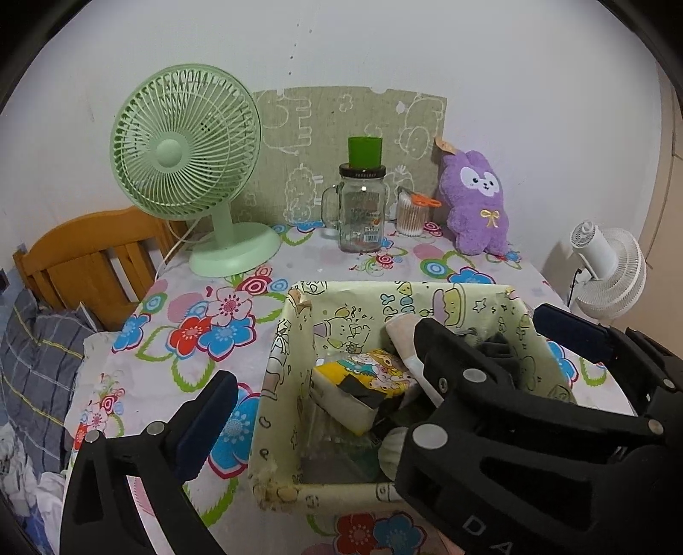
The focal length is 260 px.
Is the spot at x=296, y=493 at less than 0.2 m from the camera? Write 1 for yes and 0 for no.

1

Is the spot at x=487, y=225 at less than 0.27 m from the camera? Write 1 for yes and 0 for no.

0

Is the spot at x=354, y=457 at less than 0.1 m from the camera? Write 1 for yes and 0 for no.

0

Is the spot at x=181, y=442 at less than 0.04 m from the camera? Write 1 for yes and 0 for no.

0

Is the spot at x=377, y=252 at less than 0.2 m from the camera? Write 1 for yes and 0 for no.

0

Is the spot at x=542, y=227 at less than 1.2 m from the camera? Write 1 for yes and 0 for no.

1

